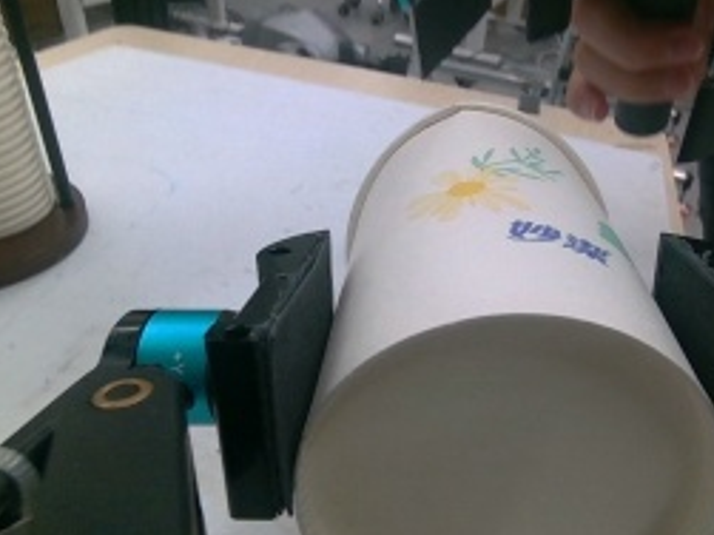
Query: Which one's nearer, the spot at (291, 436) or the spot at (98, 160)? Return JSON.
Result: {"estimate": "spot at (291, 436)"}
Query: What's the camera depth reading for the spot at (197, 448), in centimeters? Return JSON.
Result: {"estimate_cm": 23.7}
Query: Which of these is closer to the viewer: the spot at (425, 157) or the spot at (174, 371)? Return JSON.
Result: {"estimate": "spot at (174, 371)"}
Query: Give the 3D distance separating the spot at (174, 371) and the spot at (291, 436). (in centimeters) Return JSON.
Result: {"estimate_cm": 1.6}
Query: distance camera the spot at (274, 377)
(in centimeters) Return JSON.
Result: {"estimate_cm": 7.2}
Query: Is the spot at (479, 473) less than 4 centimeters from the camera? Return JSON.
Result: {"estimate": false}
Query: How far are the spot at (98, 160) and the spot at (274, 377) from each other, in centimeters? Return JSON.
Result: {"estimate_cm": 38.5}
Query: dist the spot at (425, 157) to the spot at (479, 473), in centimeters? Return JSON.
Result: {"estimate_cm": 6.4}
